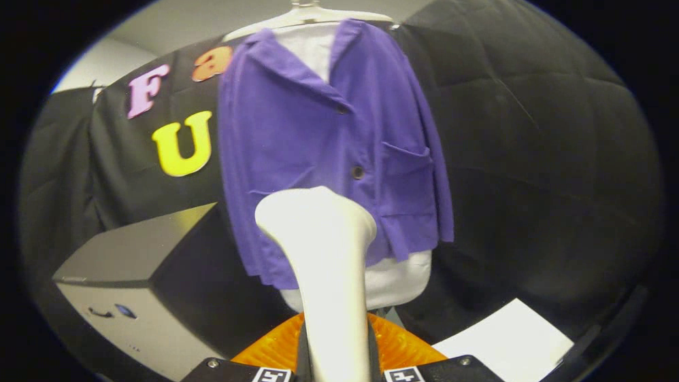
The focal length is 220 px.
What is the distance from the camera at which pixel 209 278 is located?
0.306 meters

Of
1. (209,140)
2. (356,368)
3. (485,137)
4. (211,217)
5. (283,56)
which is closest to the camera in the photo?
(356,368)

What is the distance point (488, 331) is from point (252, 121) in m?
0.766

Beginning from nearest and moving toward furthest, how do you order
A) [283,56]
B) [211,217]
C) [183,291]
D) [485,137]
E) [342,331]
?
1. [342,331]
2. [183,291]
3. [283,56]
4. [211,217]
5. [485,137]

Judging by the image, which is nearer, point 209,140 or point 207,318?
point 207,318

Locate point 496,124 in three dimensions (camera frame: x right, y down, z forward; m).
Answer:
(0.476, -0.255, 0.535)

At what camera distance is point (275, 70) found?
11.85 inches

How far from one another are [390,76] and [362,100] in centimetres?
8.1

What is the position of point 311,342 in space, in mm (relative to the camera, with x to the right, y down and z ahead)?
(-15, 91, 91)

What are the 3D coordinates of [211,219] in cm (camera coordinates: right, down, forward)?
(-25.4, 5.8, 38.9)

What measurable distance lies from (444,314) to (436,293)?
0.435 ft

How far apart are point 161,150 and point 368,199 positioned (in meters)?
0.969

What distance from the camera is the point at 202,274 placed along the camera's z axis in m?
0.286

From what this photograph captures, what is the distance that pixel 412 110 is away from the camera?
343 millimetres

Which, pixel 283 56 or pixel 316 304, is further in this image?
pixel 283 56

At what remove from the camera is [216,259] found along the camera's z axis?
35.3cm

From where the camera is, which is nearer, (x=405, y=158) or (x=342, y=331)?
(x=342, y=331)

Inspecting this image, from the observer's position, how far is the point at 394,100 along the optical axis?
0.344 meters

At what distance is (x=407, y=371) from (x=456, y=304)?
3.286ft

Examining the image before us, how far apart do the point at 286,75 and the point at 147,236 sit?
15.42 inches

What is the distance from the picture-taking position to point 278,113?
0.331 m

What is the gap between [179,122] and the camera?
76.9 cm

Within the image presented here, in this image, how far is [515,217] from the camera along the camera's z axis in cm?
51.9
